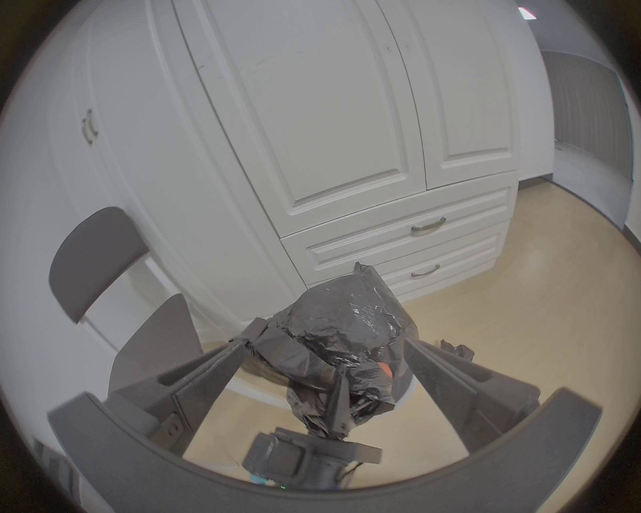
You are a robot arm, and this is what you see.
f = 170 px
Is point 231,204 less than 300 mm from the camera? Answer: No
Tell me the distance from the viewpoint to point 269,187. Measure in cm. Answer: 36.1 cm
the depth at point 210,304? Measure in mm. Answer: 590 mm
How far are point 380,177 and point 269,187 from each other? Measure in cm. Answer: 25.1 cm
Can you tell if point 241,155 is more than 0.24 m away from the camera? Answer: Yes
